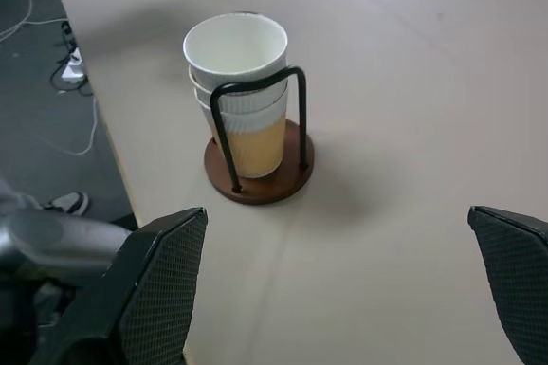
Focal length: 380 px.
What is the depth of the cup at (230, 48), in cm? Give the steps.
Real span ≈ 6.7 cm
Opposite edges: (187, 59), (286, 35)
Apparent span = √((286 − 187)² + (59 − 35)²) = 102 px
Depth = focal length × real span ÷ apparent span = 380 × 6.7 ÷ 102 = 25.0 cm
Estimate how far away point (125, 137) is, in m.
0.375
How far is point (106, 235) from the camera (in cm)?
49.4
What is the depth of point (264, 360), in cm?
25.4
